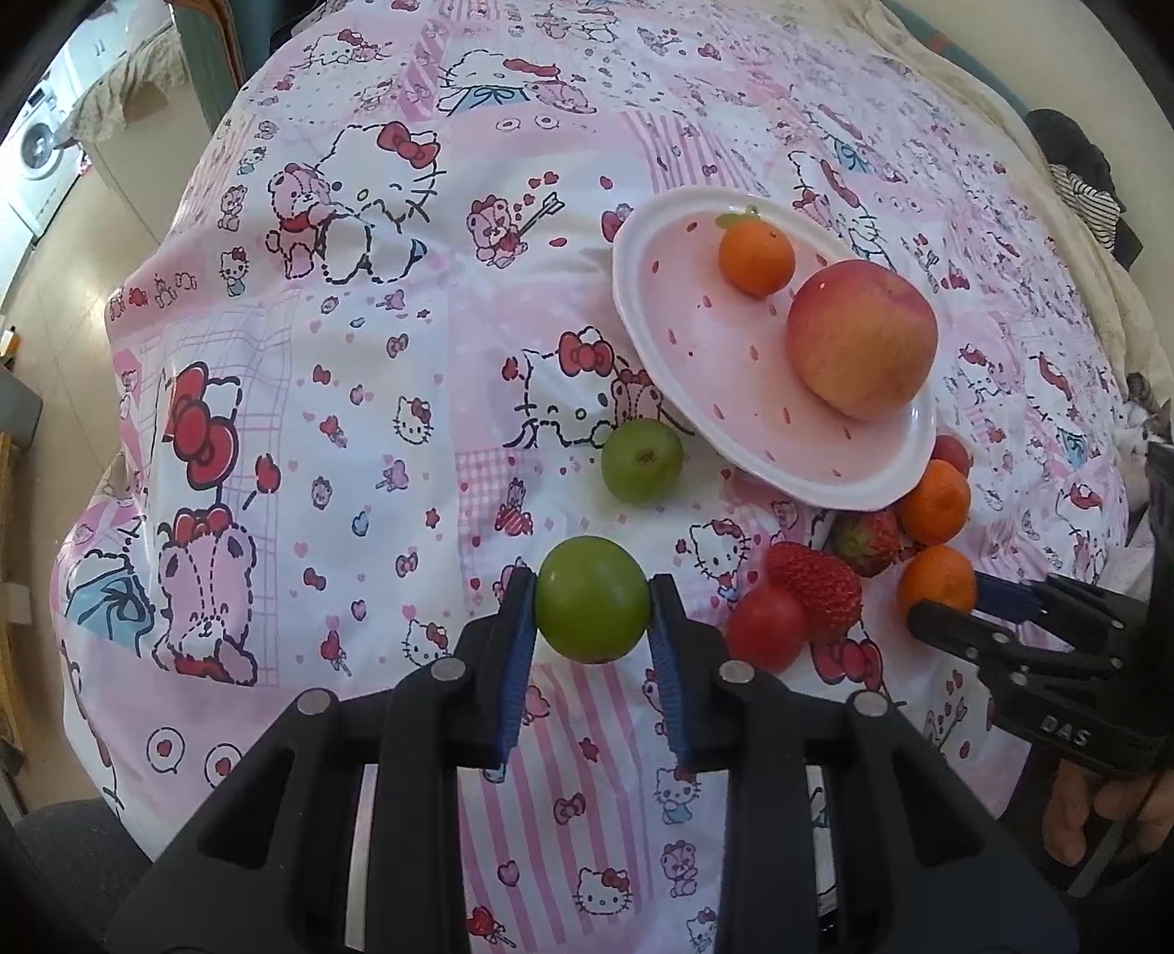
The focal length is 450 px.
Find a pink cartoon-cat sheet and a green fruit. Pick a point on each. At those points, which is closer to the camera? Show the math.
Pink cartoon-cat sheet: at (376, 365), depth: about 15.9 cm
Green fruit: at (593, 604), depth: about 10.1 cm
Depths: 10.1 < 15.9
Closer to the camera: green fruit
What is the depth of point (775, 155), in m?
0.269
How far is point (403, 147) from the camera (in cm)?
19.3
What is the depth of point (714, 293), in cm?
22.5
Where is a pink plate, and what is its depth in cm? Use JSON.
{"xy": [711, 346], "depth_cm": 21.3}
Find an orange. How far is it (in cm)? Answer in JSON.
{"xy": [756, 256], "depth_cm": 20.6}
